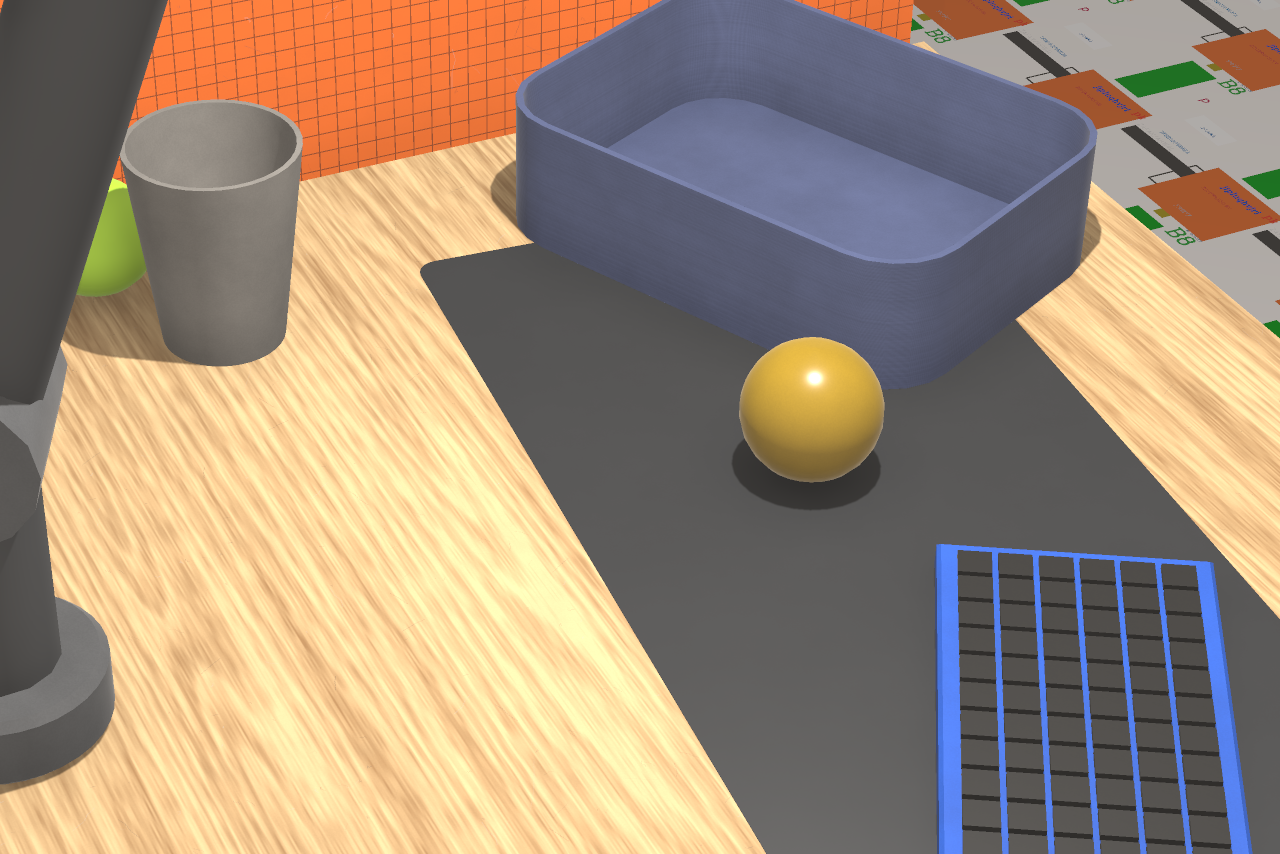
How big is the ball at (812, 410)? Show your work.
Physical size ≈ 7.0 cm
Edge pixels: (812, 337), (812, 481)
Size in the image = 481 - 337 = 144 px
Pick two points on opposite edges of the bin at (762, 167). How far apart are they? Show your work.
Physical size ≈ 31.5 cm
Edge pixels: (525, 79), (1064, 280)
Size in the image = √((1064 - 525)² + (280 - 79)²) = 575 px
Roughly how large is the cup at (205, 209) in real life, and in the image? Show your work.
Physical size ≈ 13.6 cm
Edge pixels: (192, 362), (215, 100)
Size in the image = √((215 - 192)² + (362 - 100)²) = 263 px
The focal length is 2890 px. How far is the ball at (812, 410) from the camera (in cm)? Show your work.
Depth = focal length × physical size / size in the image = 2890 × 7.0 / 144 = 140.5 cm
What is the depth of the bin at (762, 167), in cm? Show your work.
Depth = focal length × physical size / size in the image = 2890 × 31.5 / 575 = 158.3 cm
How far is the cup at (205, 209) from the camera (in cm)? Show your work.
Depth = focal length × physical size / size in the image = 2890 × 13.6 / 263 = 149.4 cm
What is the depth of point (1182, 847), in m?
1.194
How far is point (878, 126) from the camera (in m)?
1.674
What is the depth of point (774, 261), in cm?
148.5
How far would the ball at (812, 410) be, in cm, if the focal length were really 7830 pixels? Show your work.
Depth = focal length × physical size / size in the image = 7830 × 7.0 / 144 = 380.6 cm
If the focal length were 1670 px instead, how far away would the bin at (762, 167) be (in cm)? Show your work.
Depth = focal length × physical size / size in the image = 1670 × 31.5 / 575 = 91.5 cm
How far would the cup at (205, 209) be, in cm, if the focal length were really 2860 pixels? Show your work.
Depth = focal length × physical size / size in the image = 2860 × 13.6 / 263 = 147.9 cm
